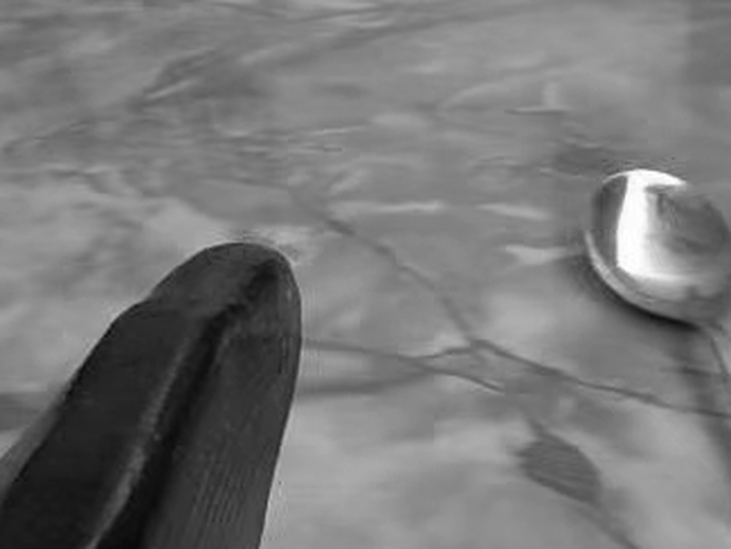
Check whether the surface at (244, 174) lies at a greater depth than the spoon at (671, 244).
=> yes
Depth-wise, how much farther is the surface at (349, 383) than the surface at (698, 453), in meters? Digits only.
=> 0.03
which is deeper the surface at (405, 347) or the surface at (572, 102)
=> surface at (572, 102)
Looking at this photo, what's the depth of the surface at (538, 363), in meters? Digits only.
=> 0.20
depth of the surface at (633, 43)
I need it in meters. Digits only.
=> 0.39
